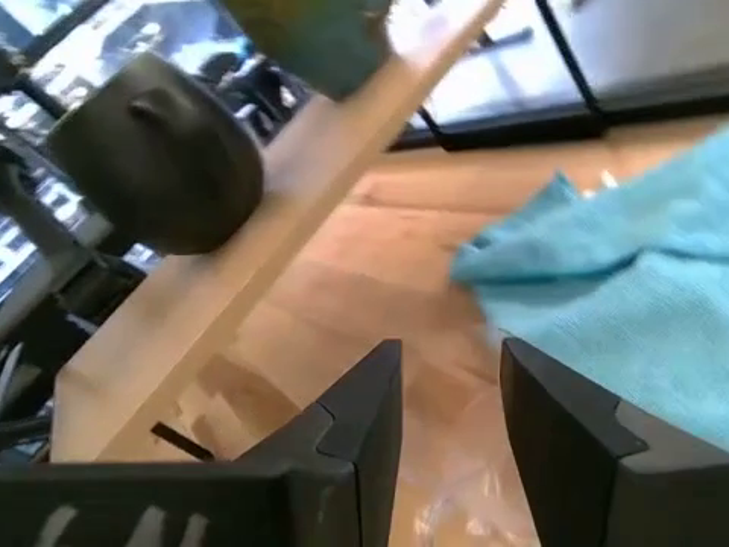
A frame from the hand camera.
> Tell me which of the turquoise cloth at pixel column 705, row 318 and pixel column 316, row 242 sits nearer to the lens.
turquoise cloth at pixel column 705, row 318
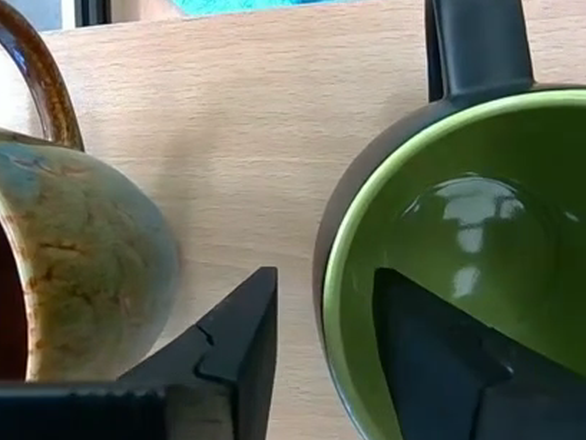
> Tell me which of pixel column 39, row 185 and pixel column 533, row 265 sits nearer to the lens.
pixel column 39, row 185
